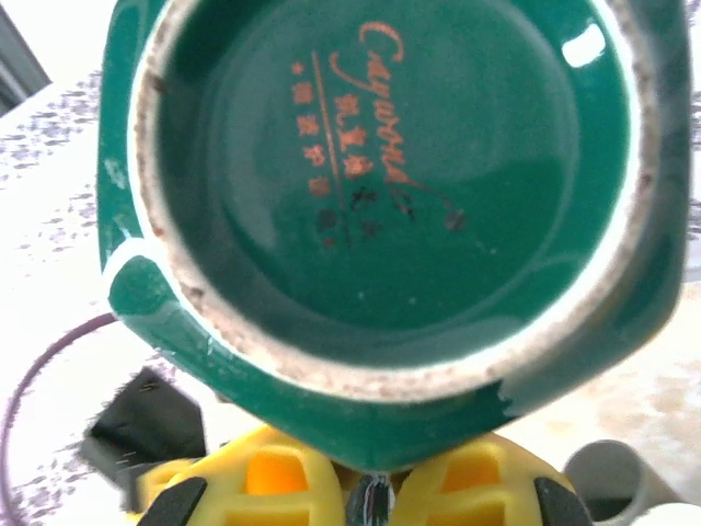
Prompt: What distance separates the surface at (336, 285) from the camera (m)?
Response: I'd say 0.06m.

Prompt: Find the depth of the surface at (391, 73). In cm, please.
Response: The depth is 6cm.

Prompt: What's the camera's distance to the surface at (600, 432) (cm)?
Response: I'd say 55cm.

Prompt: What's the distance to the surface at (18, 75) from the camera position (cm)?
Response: The surface at (18, 75) sits about 250cm away.

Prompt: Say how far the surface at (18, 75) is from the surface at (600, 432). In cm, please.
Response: Estimated: 329cm.

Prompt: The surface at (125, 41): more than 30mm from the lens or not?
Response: Yes

